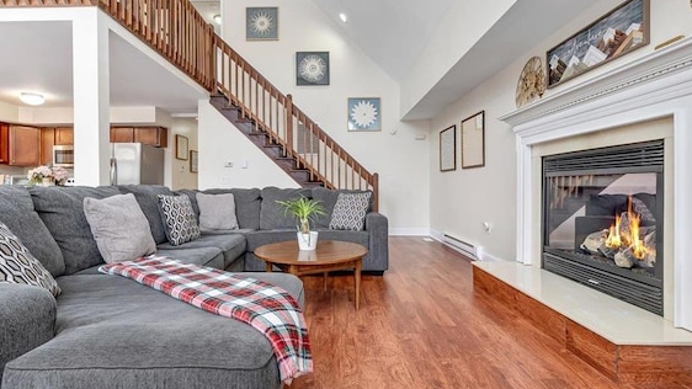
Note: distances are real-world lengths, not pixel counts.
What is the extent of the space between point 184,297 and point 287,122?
4614 mm

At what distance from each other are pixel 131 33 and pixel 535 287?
13.0 feet

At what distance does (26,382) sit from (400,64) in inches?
224

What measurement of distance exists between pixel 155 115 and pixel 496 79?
5220mm

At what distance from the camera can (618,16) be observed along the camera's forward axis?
231 cm

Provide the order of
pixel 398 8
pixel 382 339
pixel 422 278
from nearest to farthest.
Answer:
1. pixel 382 339
2. pixel 422 278
3. pixel 398 8

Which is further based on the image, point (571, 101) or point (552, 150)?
point (552, 150)

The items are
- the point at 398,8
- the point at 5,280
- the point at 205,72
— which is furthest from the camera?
the point at 205,72

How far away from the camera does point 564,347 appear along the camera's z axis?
2.01 meters

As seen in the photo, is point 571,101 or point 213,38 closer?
point 571,101

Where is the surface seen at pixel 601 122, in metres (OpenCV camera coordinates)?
(1.51, -0.43, 2.26)

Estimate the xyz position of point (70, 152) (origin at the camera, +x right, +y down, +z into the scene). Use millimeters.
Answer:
(-4743, -732, 6219)

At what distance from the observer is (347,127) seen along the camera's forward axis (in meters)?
6.50

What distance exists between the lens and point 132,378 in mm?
914

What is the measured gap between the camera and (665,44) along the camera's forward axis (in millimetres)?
1897

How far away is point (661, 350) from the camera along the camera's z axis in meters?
1.65

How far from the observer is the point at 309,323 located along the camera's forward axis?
7.81ft

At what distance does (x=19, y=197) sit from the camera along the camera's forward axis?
5.74 feet

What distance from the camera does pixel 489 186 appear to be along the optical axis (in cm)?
420

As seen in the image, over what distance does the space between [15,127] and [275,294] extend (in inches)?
274

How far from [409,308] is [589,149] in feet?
5.24

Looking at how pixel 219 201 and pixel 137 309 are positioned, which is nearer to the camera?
pixel 137 309

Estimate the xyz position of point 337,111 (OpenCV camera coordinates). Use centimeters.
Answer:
(-15, -146, 648)
